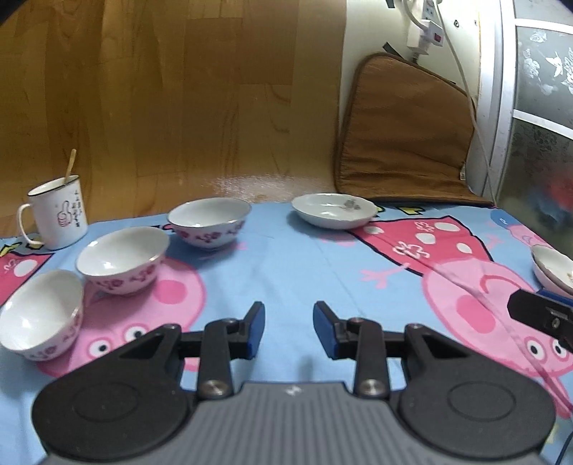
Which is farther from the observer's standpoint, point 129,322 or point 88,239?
point 88,239

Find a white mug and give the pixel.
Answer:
[57,213]

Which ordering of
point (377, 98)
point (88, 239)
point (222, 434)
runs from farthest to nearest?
1. point (377, 98)
2. point (88, 239)
3. point (222, 434)

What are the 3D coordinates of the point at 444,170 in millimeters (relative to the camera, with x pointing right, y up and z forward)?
(360, 180, 543)

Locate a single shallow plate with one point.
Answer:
[334, 210]

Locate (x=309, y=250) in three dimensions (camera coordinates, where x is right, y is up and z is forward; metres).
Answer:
(0.017, -0.005, 0.286)

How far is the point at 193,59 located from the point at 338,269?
378mm

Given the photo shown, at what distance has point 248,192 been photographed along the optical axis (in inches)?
17.03

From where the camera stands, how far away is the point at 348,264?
0.264m

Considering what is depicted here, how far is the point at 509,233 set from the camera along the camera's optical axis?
354 millimetres

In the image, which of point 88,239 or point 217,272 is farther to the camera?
point 88,239

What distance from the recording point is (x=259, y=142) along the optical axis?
0.429m

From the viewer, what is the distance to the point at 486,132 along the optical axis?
0.509m

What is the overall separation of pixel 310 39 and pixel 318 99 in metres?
0.114

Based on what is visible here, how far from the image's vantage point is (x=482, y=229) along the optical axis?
0.351m

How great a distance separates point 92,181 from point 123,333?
1.103 feet

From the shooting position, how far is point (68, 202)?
0.851ft

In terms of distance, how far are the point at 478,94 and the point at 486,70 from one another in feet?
0.249

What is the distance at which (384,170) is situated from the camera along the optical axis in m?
0.493
